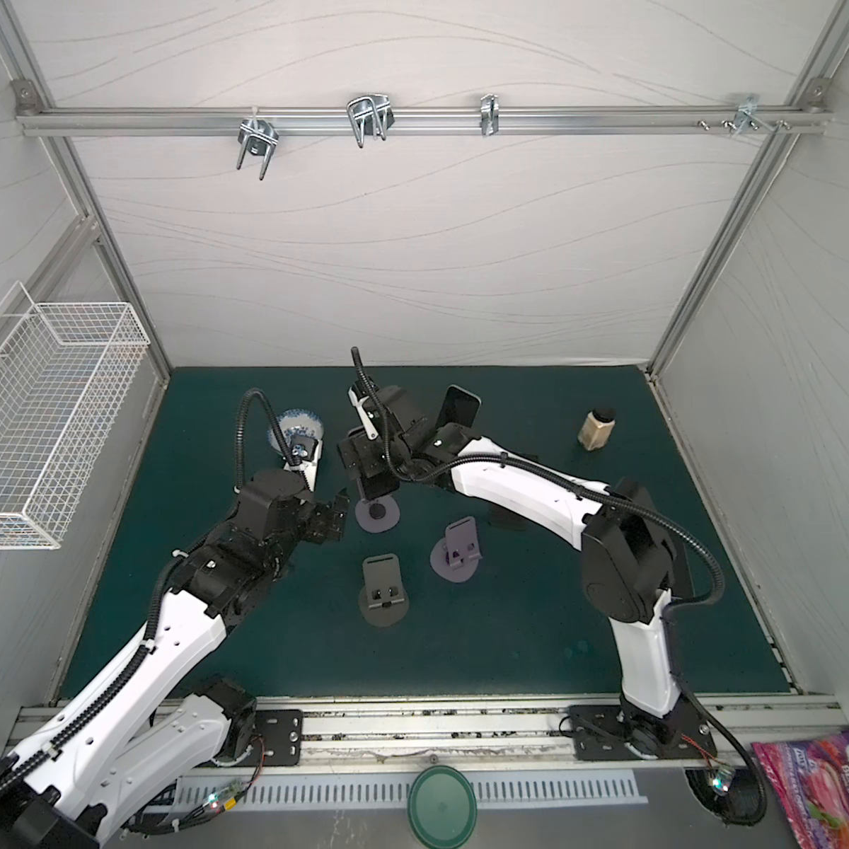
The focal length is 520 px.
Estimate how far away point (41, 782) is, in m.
0.393
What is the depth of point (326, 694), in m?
0.790
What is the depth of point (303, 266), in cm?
105.8
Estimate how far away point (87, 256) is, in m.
0.975
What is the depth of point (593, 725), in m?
0.751
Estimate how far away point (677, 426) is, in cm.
119.7
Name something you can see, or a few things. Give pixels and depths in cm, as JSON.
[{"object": "metal hook ring", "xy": [488, 122], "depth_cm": 79.8}, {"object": "aluminium overhead rail", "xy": [402, 119], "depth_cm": 80.2}, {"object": "white wire basket", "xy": [3, 453], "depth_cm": 69.4}]
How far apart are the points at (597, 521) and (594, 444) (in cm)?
60.4
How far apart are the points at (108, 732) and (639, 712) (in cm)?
60.6
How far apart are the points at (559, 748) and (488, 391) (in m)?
0.724
